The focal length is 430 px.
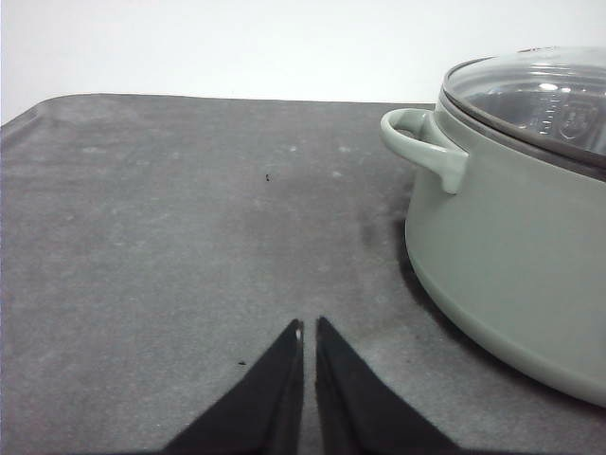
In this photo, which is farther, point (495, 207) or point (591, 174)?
point (495, 207)

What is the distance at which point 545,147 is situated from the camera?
19.3 centimetres

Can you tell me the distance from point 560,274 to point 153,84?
66.0 centimetres

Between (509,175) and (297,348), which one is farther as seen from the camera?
(509,175)

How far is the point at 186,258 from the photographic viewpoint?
0.344 metres

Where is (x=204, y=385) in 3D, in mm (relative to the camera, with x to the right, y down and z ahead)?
(-63, 90, 245)

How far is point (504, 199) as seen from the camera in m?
0.212

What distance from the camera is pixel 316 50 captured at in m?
0.680

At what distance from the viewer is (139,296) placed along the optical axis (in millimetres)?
304

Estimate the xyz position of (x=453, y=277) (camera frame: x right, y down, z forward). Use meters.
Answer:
(0.081, 0.030, 0.253)

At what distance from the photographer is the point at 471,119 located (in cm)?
22.9

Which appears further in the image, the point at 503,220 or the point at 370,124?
the point at 370,124

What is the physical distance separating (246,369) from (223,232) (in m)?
0.150

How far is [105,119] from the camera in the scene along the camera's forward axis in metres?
0.600

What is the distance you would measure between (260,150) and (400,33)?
31.9 cm

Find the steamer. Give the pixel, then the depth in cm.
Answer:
(517, 218), 20.8 cm

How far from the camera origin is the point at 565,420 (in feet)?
0.770

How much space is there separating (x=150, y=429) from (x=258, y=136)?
42.3 cm
